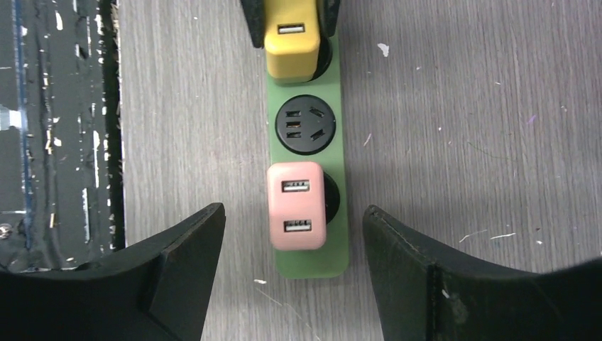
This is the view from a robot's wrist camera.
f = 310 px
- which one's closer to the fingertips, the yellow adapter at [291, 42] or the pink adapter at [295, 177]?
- The pink adapter.
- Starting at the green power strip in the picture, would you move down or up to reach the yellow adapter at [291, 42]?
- Up.
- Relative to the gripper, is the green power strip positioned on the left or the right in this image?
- Right.
